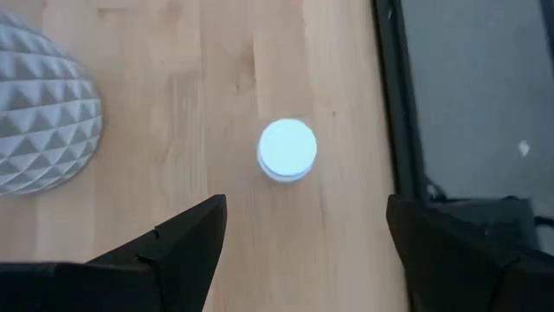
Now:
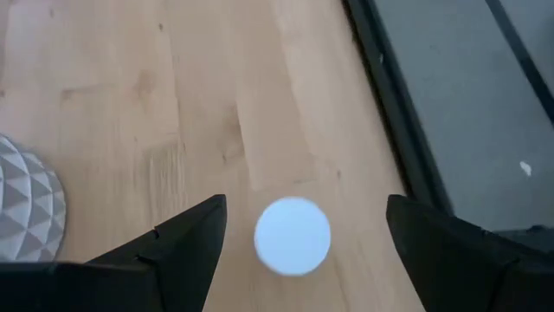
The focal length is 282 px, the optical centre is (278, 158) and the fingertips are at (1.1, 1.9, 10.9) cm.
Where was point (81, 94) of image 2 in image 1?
[115, 14]
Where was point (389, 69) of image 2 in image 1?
[395, 24]
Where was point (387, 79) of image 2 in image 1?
[391, 34]
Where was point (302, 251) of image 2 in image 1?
[293, 159]
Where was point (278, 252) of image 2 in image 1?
[274, 157]
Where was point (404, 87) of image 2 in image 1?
[405, 44]
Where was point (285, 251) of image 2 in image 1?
[279, 157]
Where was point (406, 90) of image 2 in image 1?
[406, 47]
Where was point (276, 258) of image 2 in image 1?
[272, 161]
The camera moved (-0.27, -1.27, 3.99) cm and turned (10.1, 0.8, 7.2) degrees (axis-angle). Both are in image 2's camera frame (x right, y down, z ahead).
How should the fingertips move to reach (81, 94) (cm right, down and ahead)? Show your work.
In image 1: (115, 14)
Lens distortion: small
Corrected for the turn = (115, 14) rotated by (-10.1, -0.8, -7.2) degrees = (107, 91)
Shift in x = 107 − 81 = 26 px
Pixels from centre = 107 − 278 = -171 px
Depth = (focal length × move right − pixels from centre × move ahead) ÷ shift = (282 × (-0.27) − (-171) × 3.99) ÷ 26 = (-76.14 − (-682.29)) ÷ 26 = 606.15 ÷ 26 = 23.3 cm
Right of the camera ≈ -16.5 cm
Down from the camera ≈ -5.3 cm
From the fingertips = (right, down, depth) − fingertips = (-16.5, -5.3, 23.3) − (1.1, 1.9, 10.9) = (-17.6, -7.2, 12.4) cm
Between the fingers? no
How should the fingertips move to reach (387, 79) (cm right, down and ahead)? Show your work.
In image 1: (391, 34)
Lens distortion: small
Corrected for the turn = (391, 34) rotated by (-10.1, -0.8, -7.2) degrees = (367, 78)
Shift in x = 367 − 387 = -20 px
Pixels from centre = 367 − 278 = 89 px
Depth = (focal length × move right − pixels from centre × move ahead) ÷ shift = (282 × (-0.27) − 89 × 3.99) ÷ (-20) = (-76.14 − 355.11) ÷ (-20) = -431.25 ÷ (-20) = 21.6 cm
Right of the camera = (x − centre x) × depth ÷ focal length = (387 − 278) × 21.6 ÷ 282 = 8.3 cm
Down from the camera = (y − centre y) × depth ÷ focal length = (79 − 158) × 21.6 ÷ 282 = -6.1 cm
From the fingertips = (right, down, depth) − fingertips = (8.3, -6.1, 21.6) − (1.1, 1.9, 10.9) = (7.2, -8.0, 10.7) cm
Between the fingers? no
